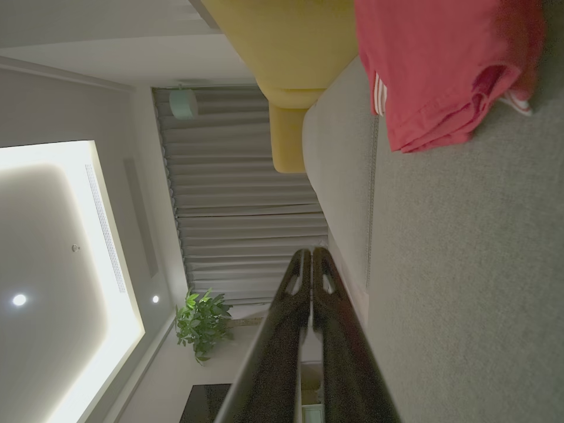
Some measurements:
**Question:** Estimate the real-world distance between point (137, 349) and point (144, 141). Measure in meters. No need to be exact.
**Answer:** ~2.4 m

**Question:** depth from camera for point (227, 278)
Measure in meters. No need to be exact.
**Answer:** ~4.2 m

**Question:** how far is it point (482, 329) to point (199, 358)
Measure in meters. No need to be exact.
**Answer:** ~3.7 m

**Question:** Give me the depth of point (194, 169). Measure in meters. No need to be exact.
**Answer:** ~3.8 m

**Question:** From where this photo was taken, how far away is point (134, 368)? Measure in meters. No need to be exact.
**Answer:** ~3.2 m

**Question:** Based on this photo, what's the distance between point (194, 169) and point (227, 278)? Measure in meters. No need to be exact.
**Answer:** ~1.6 m

